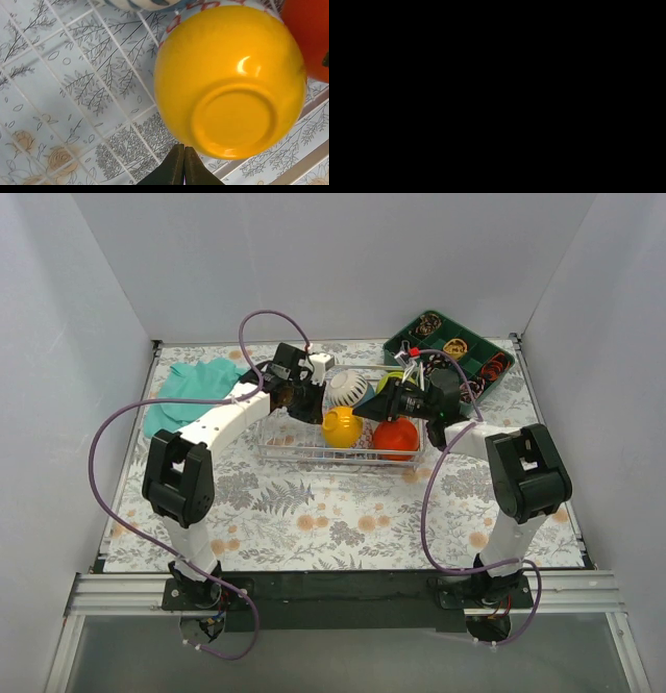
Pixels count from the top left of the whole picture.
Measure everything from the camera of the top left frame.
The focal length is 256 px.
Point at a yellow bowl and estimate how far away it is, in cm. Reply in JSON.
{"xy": [229, 92], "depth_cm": 14.1}
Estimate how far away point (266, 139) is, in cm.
15.7
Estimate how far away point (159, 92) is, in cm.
16.5
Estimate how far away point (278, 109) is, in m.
0.148
